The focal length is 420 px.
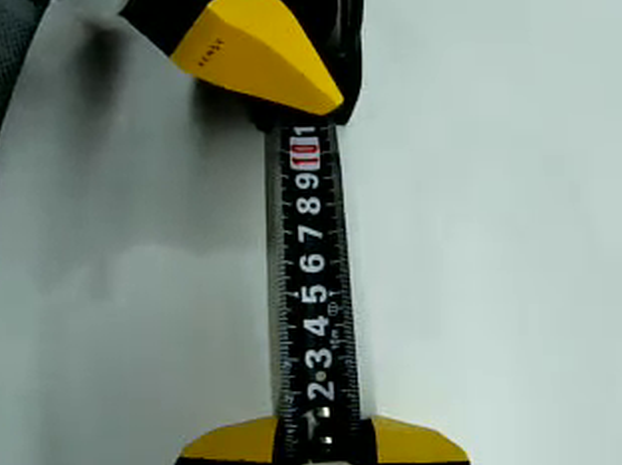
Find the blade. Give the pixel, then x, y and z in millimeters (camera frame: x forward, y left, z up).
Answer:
[314, 283], at (125, -1, -15)

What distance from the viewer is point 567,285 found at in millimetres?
143

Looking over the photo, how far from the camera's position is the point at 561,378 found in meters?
0.133

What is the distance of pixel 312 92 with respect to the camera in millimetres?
120

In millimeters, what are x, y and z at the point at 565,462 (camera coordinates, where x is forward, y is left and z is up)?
(123, -96, -90)

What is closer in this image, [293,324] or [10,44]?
[293,324]

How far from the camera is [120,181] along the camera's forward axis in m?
0.163

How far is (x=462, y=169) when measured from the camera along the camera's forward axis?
0.519 ft

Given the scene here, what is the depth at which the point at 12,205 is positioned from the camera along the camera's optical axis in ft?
0.532

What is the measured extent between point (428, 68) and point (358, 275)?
0.098 meters

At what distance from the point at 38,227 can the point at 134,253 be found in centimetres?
5.3

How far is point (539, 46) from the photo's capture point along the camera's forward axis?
0.176 metres

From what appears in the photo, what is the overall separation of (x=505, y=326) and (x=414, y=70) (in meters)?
0.115

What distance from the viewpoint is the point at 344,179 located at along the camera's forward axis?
15.9 centimetres

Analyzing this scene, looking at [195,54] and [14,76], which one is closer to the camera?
[195,54]

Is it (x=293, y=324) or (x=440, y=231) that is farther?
(x=440, y=231)

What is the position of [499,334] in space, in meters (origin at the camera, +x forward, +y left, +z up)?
(0.139, -0.068, -0.038)

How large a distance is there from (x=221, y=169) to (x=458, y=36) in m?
0.128
